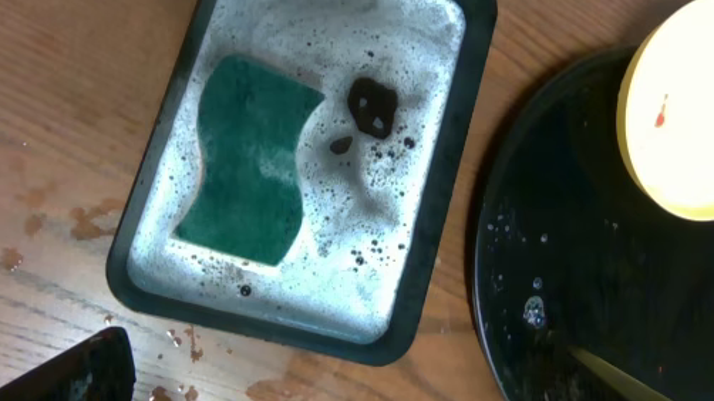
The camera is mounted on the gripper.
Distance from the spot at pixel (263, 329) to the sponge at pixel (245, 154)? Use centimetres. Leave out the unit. 10.9
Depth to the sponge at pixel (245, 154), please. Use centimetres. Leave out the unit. 27.0
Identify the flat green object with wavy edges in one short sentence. It looks like a green scouring pad or sponge.
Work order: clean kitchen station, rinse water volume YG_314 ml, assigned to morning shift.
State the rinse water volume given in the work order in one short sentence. The rinse water volume is YG_314 ml.
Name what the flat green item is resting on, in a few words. a silvery, dark-rimmed tray
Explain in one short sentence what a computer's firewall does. A firewall filters network traffic to block unauthorized connections.
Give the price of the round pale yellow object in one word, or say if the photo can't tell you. Unknown
